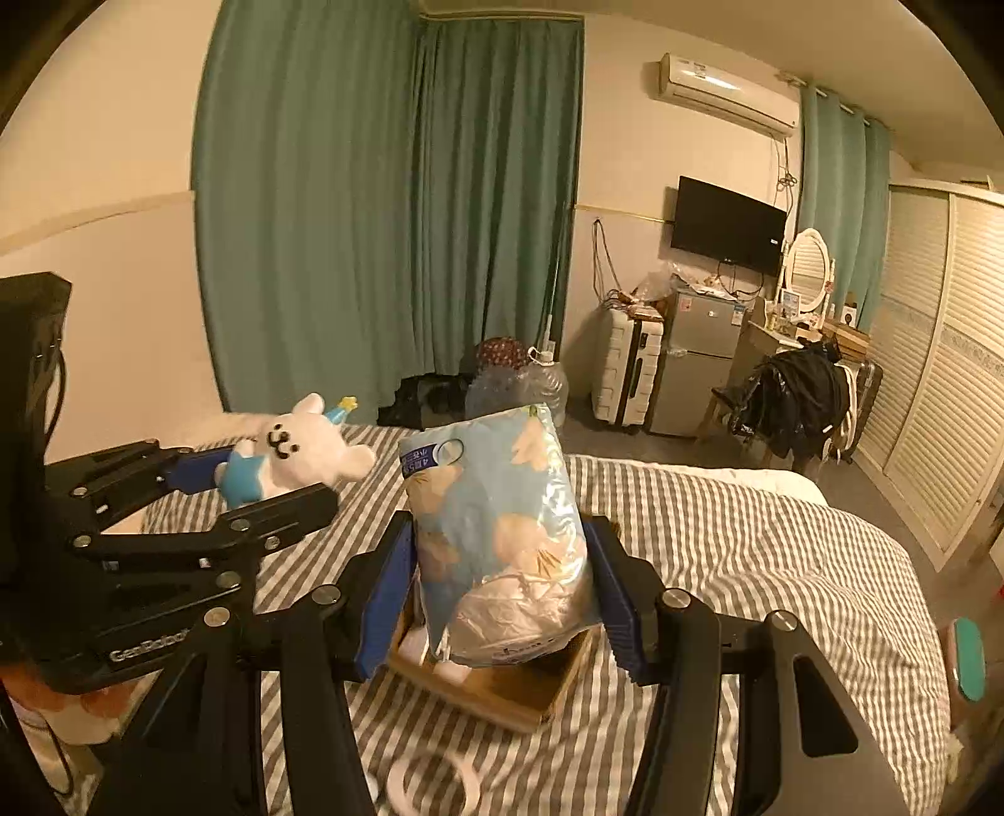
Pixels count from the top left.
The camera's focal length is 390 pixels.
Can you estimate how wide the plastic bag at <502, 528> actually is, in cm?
Approx. 4.5 cm.
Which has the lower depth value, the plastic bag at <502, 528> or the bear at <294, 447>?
The plastic bag.
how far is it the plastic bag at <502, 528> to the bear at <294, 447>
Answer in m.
Approx. 0.106 m.
